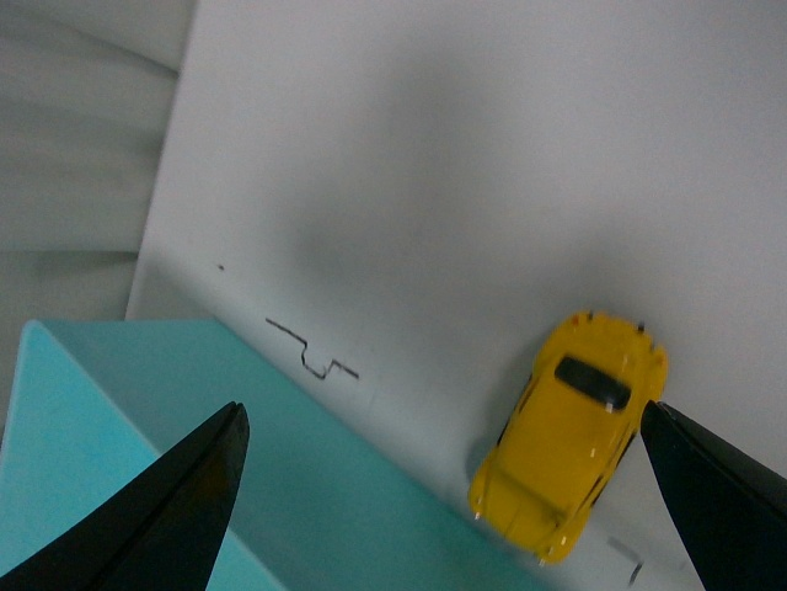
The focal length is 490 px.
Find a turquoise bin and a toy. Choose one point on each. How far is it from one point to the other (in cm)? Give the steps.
Turquoise bin: pixel (328, 517), depth ≈ 19.9 cm
Toy: pixel (599, 368), depth ≈ 18.0 cm
Gap in the image plane ≈ 12.0 cm
Depth gap = 19.9 − 18.0 = 1.9 cm
Distance = √(gap in the image plane² + depth gap²) = √(12.0² + 1.9²) = 12.1 cm
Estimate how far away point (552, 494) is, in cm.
18.1
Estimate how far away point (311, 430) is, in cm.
25.3
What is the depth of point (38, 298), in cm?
30.6
